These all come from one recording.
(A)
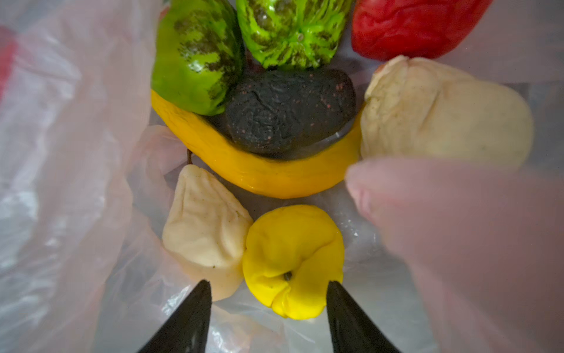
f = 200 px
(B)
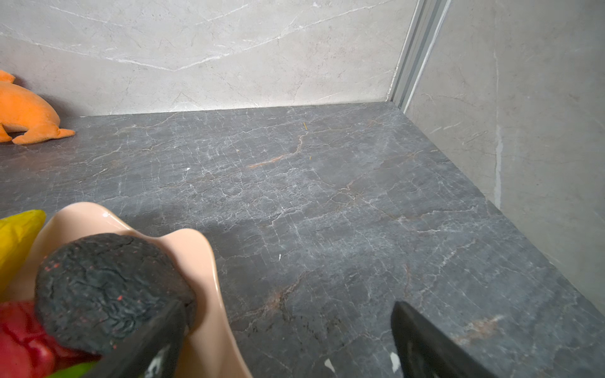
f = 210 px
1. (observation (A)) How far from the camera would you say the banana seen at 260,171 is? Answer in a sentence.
The camera is separated from the banana seen at 260,171 by 14.2 cm.
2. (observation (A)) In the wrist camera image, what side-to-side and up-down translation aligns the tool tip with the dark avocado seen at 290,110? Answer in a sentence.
The in-plane displacement between the gripper axis and the dark avocado seen at 290,110 amounts to 1.0 cm to the right and 6.8 cm up.
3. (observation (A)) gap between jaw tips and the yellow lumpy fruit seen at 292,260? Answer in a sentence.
The gap between the jaw tips and the yellow lumpy fruit seen at 292,260 is about 2.6 cm.
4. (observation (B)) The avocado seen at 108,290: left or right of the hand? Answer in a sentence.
To center on the avocado seen at 108,290, the arm must translate left.
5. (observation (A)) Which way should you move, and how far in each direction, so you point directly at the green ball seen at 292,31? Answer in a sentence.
You point straight at the green ball seen at 292,31 after moving 1.0 cm to the right and 10.7 cm up.
